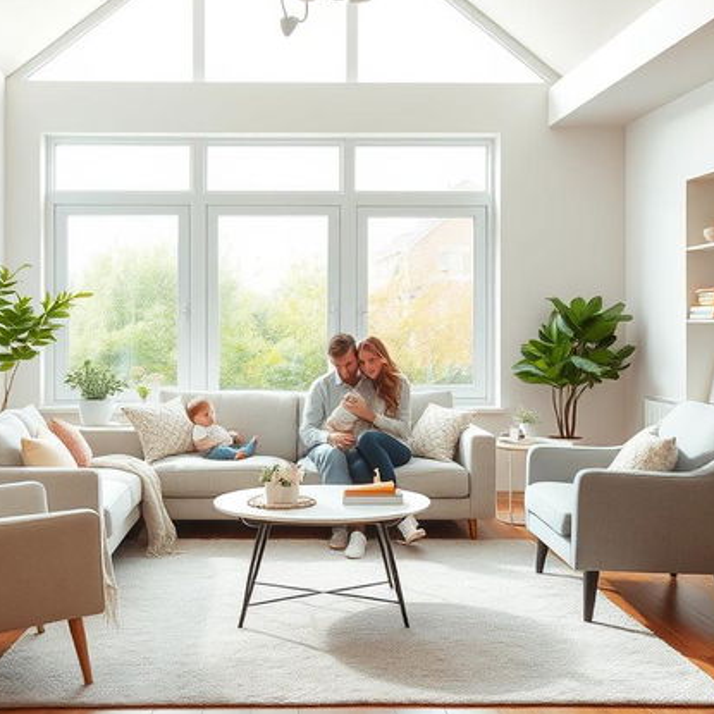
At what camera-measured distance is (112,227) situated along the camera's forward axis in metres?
6.66

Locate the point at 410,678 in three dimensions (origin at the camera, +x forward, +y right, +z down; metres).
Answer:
(3.19, 0.17, 1.04)

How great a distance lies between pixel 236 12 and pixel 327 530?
3.51 metres

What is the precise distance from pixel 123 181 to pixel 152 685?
4371 mm

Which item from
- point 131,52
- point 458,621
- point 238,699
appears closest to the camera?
point 238,699

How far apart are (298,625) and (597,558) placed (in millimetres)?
1187

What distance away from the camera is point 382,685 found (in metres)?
3.11

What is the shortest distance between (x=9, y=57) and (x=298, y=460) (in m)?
3.23

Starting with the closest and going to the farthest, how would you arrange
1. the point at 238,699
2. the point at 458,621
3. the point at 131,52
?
the point at 238,699 → the point at 458,621 → the point at 131,52

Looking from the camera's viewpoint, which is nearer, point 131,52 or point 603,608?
point 603,608

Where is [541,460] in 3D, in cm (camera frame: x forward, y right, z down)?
(481, 89, 50)

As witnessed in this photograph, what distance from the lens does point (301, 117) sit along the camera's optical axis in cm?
653

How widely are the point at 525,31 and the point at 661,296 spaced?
193 cm

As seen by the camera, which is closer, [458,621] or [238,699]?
[238,699]

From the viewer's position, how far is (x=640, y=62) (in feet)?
17.1

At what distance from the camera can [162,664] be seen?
3266 millimetres

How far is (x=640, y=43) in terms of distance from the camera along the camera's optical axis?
5.23 m

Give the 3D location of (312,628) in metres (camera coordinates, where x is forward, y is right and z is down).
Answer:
(3.67, -0.17, 1.02)

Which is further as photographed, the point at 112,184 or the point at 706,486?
the point at 112,184

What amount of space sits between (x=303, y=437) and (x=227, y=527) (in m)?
0.69

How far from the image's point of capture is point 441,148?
6.87 meters

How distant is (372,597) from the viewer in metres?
3.99

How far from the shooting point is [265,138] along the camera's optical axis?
6707 mm
